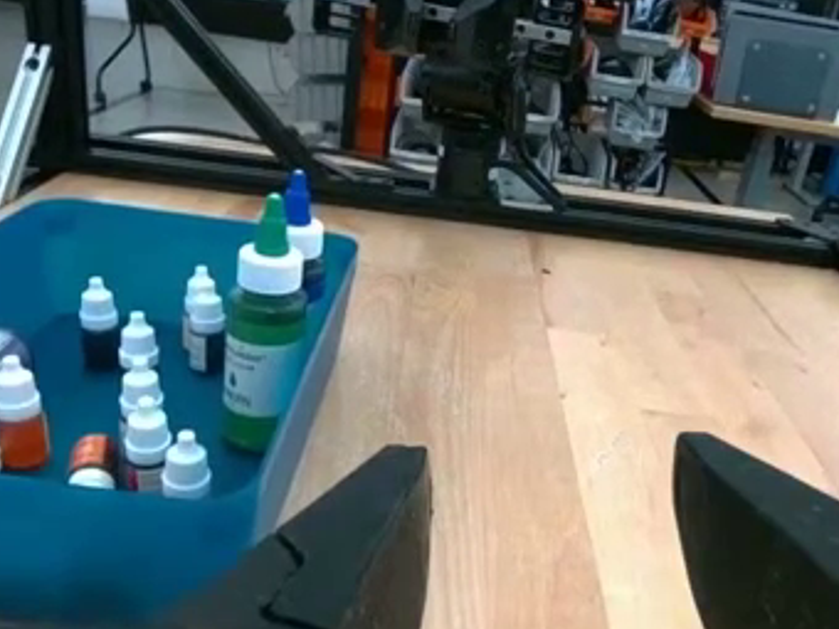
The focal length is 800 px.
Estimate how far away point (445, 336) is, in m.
0.509
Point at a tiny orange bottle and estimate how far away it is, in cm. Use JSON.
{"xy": [16, 398], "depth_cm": 31.2}
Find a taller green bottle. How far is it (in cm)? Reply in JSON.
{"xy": [267, 302], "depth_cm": 34.3}
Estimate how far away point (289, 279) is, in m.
0.345
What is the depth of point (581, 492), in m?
0.380
